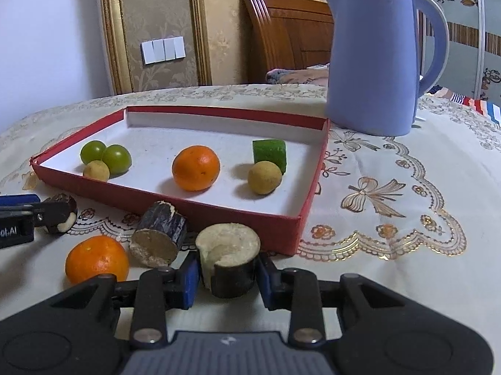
### Printed on a clear overhead transparency and flipped over, which side of the orange at pixel [195, 166] would the blue kettle show up on, right or left?
left

### If a laser pointer held at the blue kettle put its dot on the orange at pixel [195, 166], in which direction across the image was it shining, right or left?
left

### Using the usual image convention with the origin at the top-left corner, which has a greater row index: the blue kettle or the orange at pixel [195, 166]?
the orange

